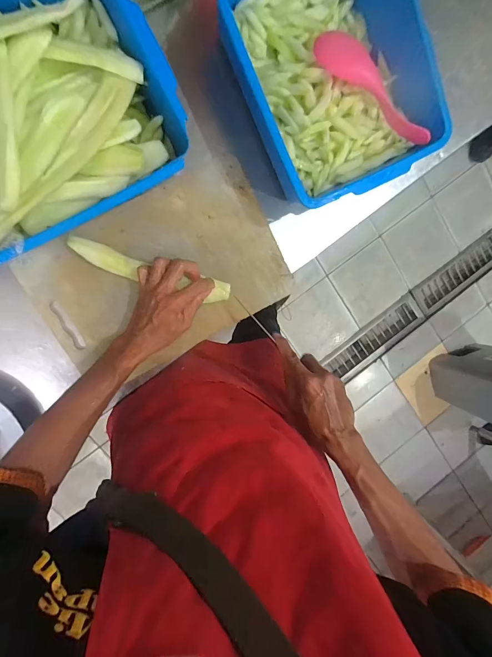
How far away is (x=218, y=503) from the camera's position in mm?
272

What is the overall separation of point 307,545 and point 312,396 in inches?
8.41

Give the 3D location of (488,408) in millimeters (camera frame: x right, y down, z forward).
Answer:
(1086, 357, 1463)

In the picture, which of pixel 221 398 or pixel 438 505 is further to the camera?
pixel 438 505

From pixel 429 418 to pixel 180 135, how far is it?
5.437 feet

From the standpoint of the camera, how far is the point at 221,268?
0.503m

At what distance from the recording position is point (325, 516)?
0.830 feet

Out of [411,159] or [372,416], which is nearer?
[411,159]

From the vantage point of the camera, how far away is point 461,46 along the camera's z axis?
1.771 ft

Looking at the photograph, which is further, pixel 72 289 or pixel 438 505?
pixel 438 505

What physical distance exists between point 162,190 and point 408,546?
549 mm

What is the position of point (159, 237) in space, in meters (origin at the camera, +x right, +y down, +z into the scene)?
(-0.126, -0.133, 0.478)

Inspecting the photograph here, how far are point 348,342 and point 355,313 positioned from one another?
0.458 feet

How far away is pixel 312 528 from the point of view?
241mm

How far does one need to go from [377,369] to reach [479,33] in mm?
1245

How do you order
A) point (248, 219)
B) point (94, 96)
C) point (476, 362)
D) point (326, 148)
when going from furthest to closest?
point (476, 362) > point (248, 219) > point (326, 148) > point (94, 96)

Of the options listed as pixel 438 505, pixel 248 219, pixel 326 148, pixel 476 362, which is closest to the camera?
pixel 326 148

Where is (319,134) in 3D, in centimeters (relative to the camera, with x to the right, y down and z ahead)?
(10.1, -26.9, 45.3)

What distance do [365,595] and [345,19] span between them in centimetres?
64.6

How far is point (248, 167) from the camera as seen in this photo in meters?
0.552

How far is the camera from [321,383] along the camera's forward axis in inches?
17.07

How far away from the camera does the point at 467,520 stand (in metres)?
1.680

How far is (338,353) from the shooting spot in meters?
1.549
